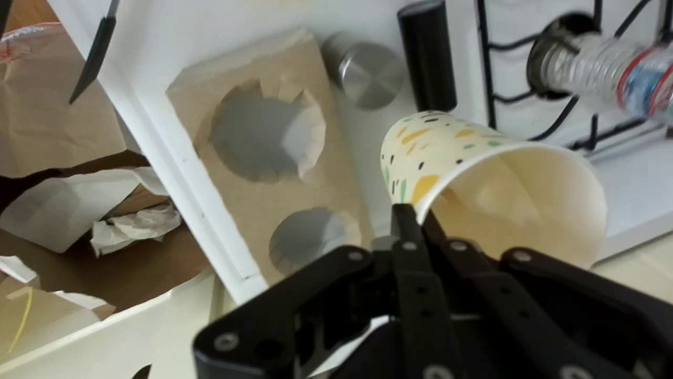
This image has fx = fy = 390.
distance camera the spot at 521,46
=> 42.9 centimetres
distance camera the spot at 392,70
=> 26.7 centimetres
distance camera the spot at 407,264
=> 11.5 centimetres
